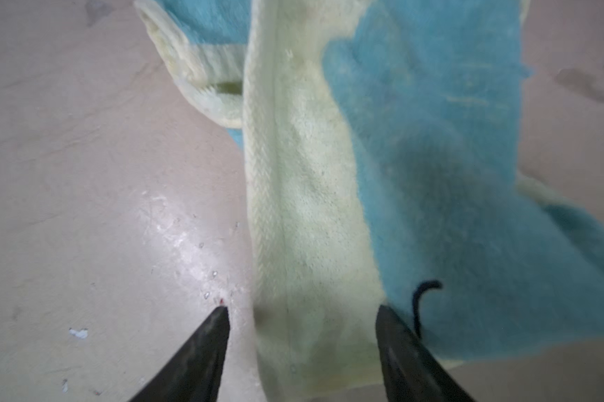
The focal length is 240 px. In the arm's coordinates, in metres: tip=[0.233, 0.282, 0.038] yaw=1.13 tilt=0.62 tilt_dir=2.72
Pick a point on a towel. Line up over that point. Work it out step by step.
Towel: pixel (433, 42)
Spot straight below the gripper: (301, 305)
Error right in the picture ≈ 0.058 m
Error up in the picture ≈ 0.110 m
Picture right, in the arm's axes = (cos(yaw), sin(yaw)) = (cos(1.13), sin(1.13)) = (0.427, 0.904)
Picture up, in the arm's axes = (-sin(yaw), cos(yaw)) = (-0.904, 0.427)
Move = error right * picture right + error up * picture up = 0.058 * (0.427, 0.904) + 0.110 * (-0.904, 0.427) = (-0.075, 0.099) m
New position = tip + move = (0.233, 0.282) + (-0.075, 0.099) = (0.158, 0.381) m
Length of the move = sqrt((-0.075)^2 + 0.099^2) = 0.124 m
Lined up already (within 0.02 m)? 0.124 >= 0.02, so no
